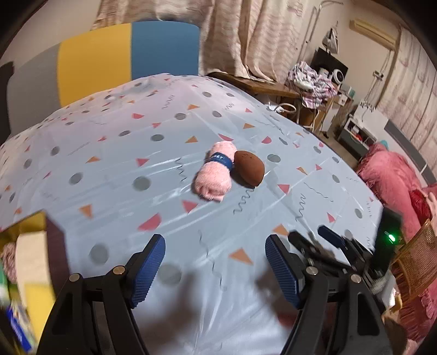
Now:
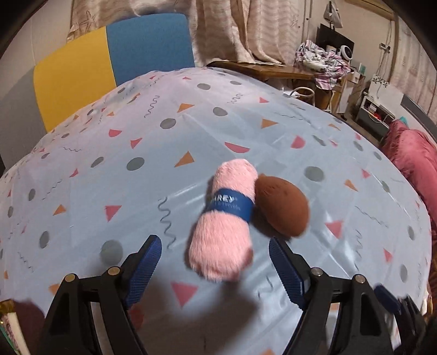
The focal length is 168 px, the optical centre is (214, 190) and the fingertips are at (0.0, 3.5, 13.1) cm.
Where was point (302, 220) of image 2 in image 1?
[260, 173]
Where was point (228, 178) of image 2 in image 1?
[220, 148]
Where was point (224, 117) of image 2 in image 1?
[219, 118]
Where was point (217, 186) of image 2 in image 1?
[213, 152]
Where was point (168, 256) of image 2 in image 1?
[181, 186]
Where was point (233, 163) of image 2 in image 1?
[223, 142]
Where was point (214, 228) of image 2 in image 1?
[212, 167]
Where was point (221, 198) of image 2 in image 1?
[216, 156]
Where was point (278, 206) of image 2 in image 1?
[246, 164]
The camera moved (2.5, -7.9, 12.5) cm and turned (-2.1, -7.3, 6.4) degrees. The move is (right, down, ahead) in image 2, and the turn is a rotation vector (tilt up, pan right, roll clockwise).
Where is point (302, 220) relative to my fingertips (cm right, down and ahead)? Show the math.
Match in image 1: (260, 173)
Lens distortion: large, but it has little effect on this depth
Corrected for the turn = (260, 173) rotated by (2.1, 7.3, -6.4) degrees = (282, 159)
Shift in y = 159 − 220 = -61 px
Pixels from centre = 159 − 190 = -31 px
Depth = (focal length × move down − pixels from centre × move ahead) / shift = (168 × (-7.9) − (-31) × 12.5) / (-61) = (-1327.2 − (-387.5)) / (-61) = -939.7 / (-61) = 15.4 cm
Right of the camera ≈ 9.0 cm
Down from the camera ≈ 3.1 cm
From the fingertips = (right, down, depth) − fingertips = (9.0, 3.1, 15.4) − (0.0, 3.5, 13.1) = (9.0, -0.4, 2.3) cm
Between the fingers? no
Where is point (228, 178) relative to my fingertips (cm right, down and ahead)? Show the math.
Match in image 1: (220, 148)
Lens distortion: small
Corrected for the turn = (220, 148) rotated by (2.1, 7.3, -6.4) degrees = (237, 139)
Shift in y = 139 − 178 = -39 px
Pixels from centre = 139 − 190 = -51 px
Depth = (focal length × move down − pixels from centre × move ahead) / shift = (168 × (-7.9) − (-51) × 12.5) / (-39) = (-1327.2 − (-637.5)) / (-39) = -689.7 / (-39) = 17.7 cm
Right of the camera = (x − centre x) × depth / focal length = (228 − 214) × 17.7 / 168 = 1.5 cm
Down from the camera = (y − centre y) × depth / focal length = (178 − 190) × 17.7 / 168 = -1.3 cm
From the fingertips = (right, down, depth) − fingertips = (1.5, -1.3, 17.7) − (0.0, 3.5, 13.1) = (1.5, -4.8, 4.6) cm
Between the fingers? no
